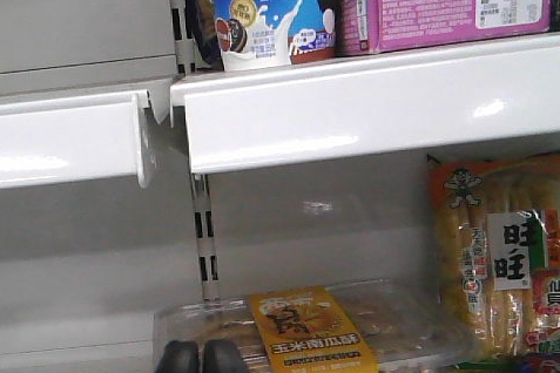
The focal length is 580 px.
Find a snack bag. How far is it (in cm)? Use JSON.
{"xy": [505, 268], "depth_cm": 51.6}
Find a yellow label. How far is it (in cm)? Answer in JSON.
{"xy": [323, 363], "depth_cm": 41.0}
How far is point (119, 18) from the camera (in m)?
0.53
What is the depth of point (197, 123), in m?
0.20
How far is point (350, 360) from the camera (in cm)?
41.0
